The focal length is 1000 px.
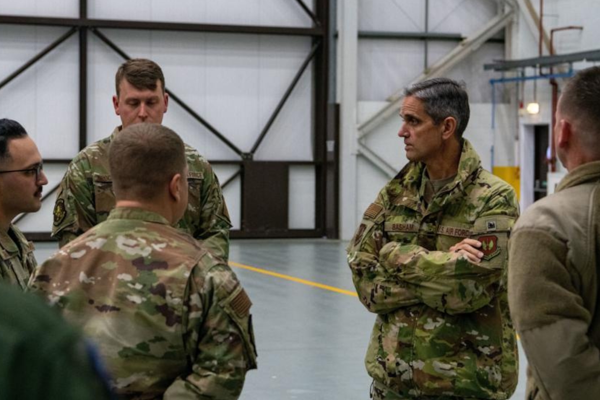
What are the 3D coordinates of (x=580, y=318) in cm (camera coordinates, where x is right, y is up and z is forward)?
(72, -31, 258)

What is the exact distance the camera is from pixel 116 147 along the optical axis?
2902mm

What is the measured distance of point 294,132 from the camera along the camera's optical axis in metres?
19.6

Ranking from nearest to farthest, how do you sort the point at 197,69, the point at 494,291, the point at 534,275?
1. the point at 534,275
2. the point at 494,291
3. the point at 197,69

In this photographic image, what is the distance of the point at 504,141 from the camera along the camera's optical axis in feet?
65.5

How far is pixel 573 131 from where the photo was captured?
2.76m

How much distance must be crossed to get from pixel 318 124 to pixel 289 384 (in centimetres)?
1248

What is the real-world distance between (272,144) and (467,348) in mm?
15681

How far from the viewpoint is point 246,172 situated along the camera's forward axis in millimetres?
19090

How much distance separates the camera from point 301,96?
19630 mm

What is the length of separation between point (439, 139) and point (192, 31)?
15.1m

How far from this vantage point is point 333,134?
19.4m

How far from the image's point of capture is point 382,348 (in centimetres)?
406

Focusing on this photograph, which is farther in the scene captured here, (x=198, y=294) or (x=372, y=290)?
(x=372, y=290)

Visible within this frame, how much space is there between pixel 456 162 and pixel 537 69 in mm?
15451

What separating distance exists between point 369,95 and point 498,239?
16059 mm

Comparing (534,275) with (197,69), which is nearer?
(534,275)

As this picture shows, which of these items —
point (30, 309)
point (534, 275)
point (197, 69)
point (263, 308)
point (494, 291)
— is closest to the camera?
point (30, 309)

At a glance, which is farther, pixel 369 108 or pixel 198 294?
pixel 369 108

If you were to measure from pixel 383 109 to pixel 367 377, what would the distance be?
1220cm

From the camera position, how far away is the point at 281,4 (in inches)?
765

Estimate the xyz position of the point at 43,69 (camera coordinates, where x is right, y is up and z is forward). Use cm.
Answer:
(-461, 235, 1806)

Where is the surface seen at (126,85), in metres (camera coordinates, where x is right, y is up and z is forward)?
(-0.77, 0.51, 4.46)
